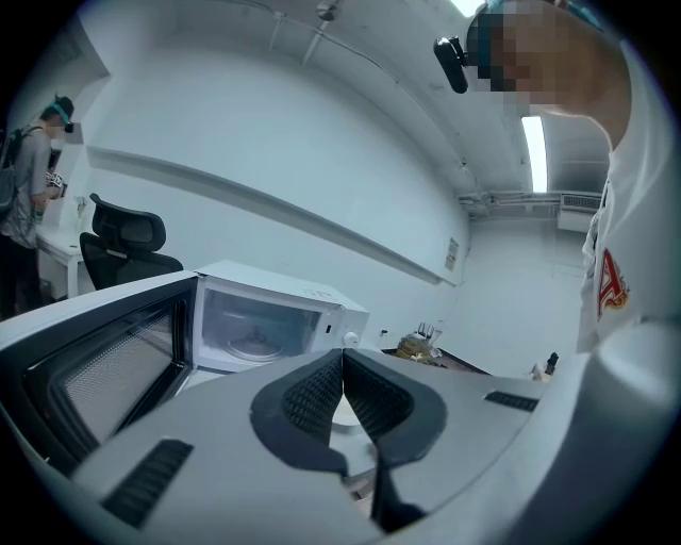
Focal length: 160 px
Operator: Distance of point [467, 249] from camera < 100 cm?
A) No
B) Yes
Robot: A
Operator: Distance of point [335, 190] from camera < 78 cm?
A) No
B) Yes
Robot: A
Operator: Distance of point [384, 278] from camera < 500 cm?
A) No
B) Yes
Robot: B
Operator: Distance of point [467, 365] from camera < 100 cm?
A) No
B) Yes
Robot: A
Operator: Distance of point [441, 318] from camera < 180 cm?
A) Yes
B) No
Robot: B
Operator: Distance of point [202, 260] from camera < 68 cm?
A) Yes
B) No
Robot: B
